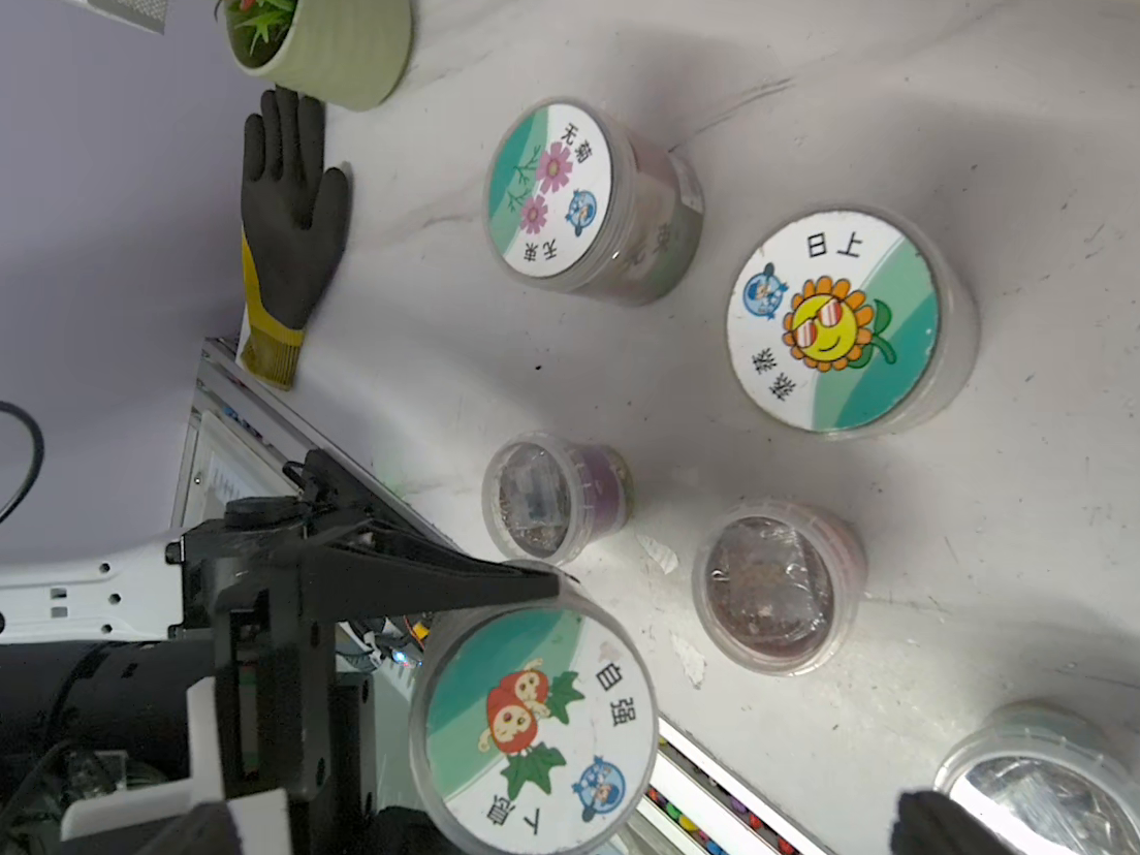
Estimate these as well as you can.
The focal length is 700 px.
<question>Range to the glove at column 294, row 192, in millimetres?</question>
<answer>570 millimetres</answer>
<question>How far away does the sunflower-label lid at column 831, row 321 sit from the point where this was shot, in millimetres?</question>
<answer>255 millimetres</answer>
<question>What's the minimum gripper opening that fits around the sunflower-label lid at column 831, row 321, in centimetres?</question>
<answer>7.4 centimetres</answer>
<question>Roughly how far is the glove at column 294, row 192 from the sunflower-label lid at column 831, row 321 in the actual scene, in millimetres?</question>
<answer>471 millimetres</answer>
